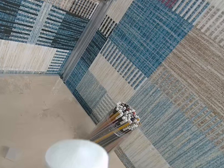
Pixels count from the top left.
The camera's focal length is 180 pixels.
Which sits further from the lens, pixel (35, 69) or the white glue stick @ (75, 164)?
Pixel (35, 69).
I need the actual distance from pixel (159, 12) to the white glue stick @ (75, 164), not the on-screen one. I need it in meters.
0.655 m.
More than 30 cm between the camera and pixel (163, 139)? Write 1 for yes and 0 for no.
1
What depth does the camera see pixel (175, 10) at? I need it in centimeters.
62.5 cm.
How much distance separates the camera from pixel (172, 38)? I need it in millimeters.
630 mm.
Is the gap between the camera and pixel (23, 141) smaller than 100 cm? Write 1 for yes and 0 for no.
1
